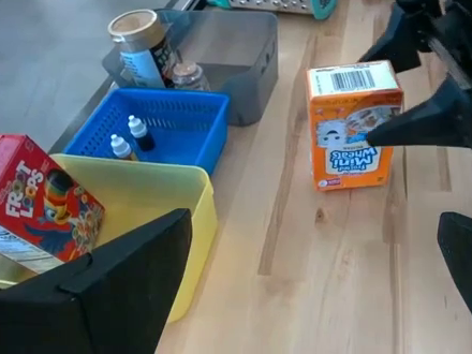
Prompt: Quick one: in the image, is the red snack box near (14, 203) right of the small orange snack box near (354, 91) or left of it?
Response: Left

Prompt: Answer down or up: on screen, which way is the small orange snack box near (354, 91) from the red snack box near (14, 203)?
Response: Up

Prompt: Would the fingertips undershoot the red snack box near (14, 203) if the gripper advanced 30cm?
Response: No

